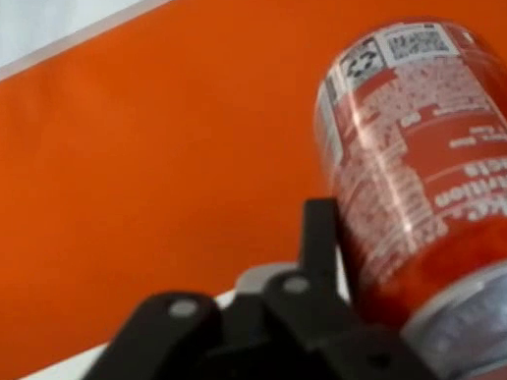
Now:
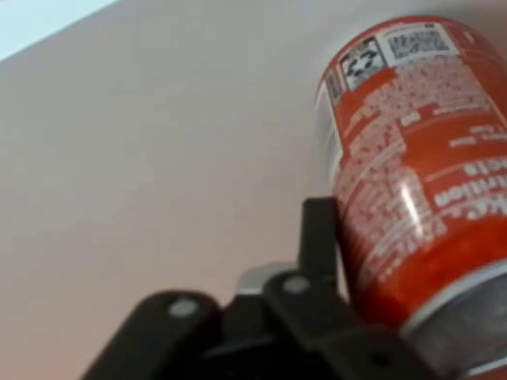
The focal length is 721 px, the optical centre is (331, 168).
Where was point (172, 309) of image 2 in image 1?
on the gripper
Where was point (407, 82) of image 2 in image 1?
moved
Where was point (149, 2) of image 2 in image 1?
hidden
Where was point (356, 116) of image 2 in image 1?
moved
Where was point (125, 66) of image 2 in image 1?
hidden
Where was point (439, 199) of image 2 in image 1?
moved
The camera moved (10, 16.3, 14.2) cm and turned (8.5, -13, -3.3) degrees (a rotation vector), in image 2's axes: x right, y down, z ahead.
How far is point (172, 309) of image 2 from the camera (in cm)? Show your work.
Match in image 1: it moves with the camera, so can't triangulate
Depth by eye ≈ 11.5 cm
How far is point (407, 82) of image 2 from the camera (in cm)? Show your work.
Match in image 1: it moved, so can't triangulate
Depth by eye ≈ 15.8 cm
